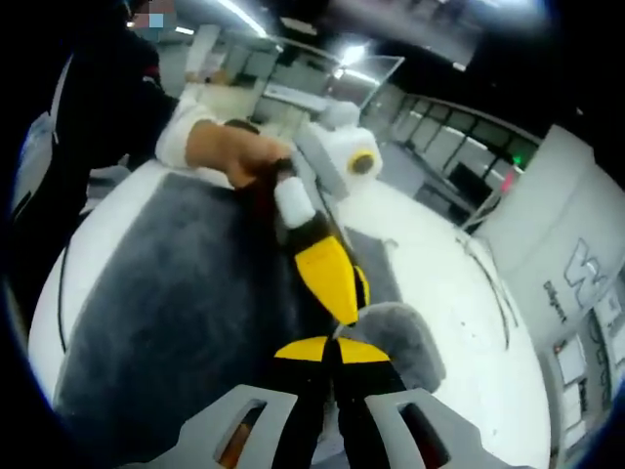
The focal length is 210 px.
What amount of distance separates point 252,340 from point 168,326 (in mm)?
67

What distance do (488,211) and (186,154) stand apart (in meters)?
2.777

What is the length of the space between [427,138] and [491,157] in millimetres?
1831

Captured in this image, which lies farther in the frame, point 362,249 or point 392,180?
point 392,180

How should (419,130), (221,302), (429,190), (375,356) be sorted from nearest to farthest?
(375,356) < (221,302) < (429,190) < (419,130)

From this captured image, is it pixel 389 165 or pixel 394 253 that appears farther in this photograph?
pixel 389 165

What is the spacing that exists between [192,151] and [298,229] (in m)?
0.209

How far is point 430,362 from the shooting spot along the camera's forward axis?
0.114 metres

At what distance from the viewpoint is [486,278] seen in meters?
0.538

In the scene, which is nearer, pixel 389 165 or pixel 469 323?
pixel 469 323

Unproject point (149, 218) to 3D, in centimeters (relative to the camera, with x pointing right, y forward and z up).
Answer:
(-18.6, 16.0, 2.6)

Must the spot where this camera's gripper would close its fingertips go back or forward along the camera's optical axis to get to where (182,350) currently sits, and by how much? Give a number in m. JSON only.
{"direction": "back", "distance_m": 0.022}

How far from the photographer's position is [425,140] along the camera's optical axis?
4.020 metres

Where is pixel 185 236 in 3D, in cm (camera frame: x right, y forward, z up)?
(-13.7, 17.0, 0.6)

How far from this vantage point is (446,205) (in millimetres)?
2044

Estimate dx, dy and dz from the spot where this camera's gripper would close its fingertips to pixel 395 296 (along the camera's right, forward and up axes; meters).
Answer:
(0.078, 0.116, -0.012)

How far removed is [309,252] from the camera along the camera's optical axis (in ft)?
0.432

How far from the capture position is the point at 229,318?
0.464 ft

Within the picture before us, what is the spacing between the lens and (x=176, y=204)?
18.9 centimetres

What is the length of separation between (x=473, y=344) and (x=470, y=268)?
1.025 ft

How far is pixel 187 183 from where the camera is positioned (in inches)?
8.69

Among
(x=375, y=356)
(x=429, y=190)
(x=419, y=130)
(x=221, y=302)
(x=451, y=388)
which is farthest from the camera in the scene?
(x=419, y=130)

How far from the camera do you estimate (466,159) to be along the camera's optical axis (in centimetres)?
301.4

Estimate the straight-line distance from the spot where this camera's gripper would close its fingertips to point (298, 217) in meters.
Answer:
0.078

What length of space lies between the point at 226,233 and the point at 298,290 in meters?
0.096

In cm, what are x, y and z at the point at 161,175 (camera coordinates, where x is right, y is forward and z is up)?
(-23.9, 22.0, 9.9)

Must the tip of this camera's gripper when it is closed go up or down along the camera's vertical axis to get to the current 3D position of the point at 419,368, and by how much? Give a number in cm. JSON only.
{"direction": "down", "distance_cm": 3.6}
